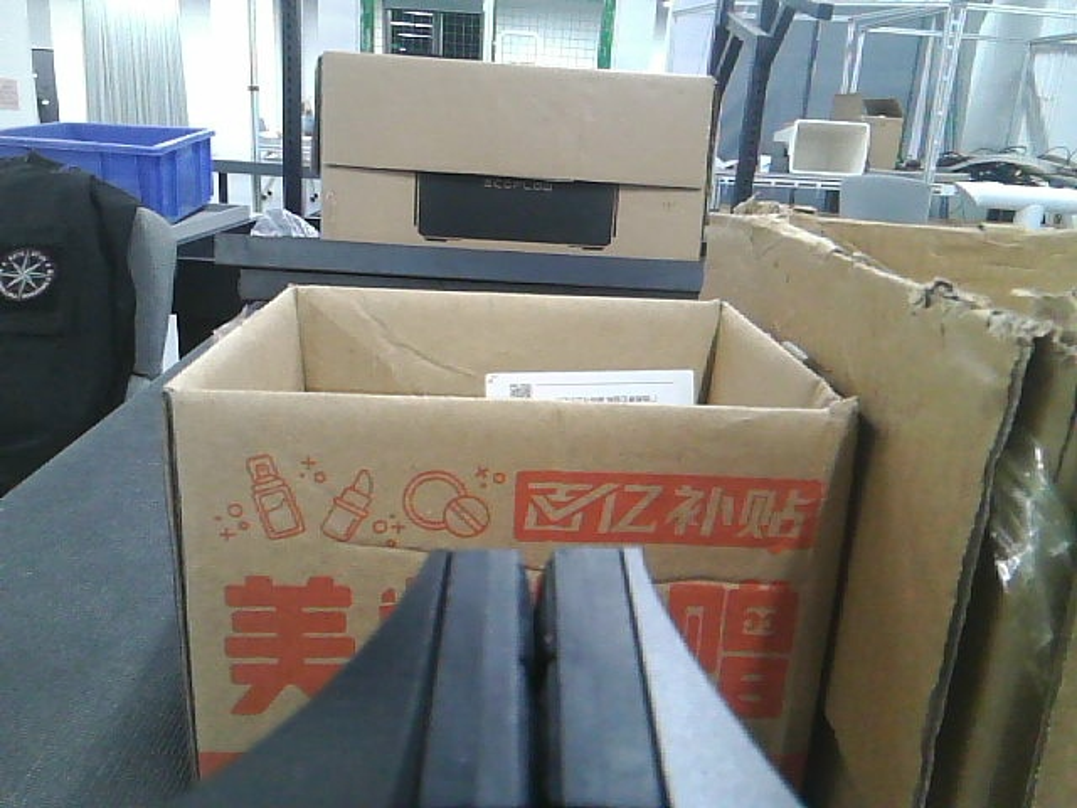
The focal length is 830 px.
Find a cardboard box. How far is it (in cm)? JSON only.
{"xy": [450, 152], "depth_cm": 88.8}
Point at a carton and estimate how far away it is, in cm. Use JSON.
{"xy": [936, 324], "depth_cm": 21.1}
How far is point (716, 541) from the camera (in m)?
0.245
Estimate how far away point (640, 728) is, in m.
0.070
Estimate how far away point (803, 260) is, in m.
0.306
